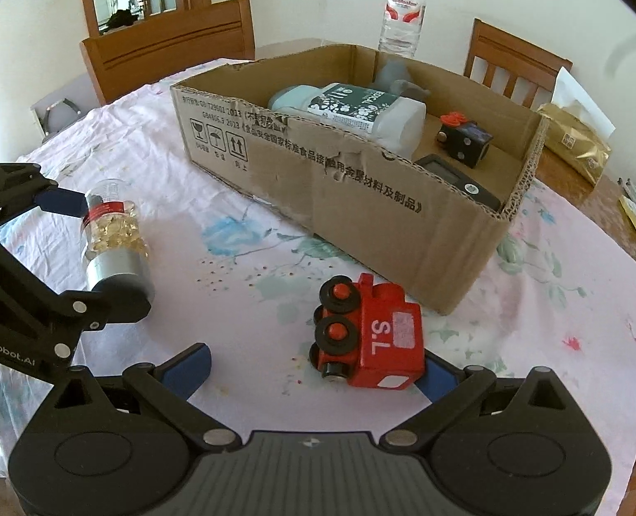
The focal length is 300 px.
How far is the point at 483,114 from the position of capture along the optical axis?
27.6cm

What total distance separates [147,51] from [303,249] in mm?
607

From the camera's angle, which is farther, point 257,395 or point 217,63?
point 217,63

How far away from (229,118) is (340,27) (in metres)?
1.431

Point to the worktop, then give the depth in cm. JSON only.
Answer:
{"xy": [246, 274], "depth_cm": 18.1}

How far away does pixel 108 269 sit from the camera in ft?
0.419

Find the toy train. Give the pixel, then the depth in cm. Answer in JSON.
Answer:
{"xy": [368, 340], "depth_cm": 12.6}

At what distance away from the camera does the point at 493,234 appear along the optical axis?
10.8 centimetres

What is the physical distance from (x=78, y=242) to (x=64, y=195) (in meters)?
0.053

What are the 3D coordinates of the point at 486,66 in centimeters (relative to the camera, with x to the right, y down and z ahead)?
(62.5, -72.5, 85.6)

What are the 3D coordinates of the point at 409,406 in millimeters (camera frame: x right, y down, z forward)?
(45, 72, 134)

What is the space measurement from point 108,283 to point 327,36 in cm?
159.0

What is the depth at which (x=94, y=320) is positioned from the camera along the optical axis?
0.378 ft

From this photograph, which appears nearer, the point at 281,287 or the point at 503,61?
the point at 281,287

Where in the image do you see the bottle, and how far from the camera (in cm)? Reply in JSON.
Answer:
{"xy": [115, 241], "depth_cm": 14.2}

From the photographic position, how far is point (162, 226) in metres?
0.204

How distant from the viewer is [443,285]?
0.464 ft

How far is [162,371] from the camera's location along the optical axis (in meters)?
0.089

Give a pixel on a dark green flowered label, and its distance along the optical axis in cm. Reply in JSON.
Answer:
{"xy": [355, 104], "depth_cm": 20.4}

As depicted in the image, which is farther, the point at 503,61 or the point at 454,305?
the point at 503,61

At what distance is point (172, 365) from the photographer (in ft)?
0.315
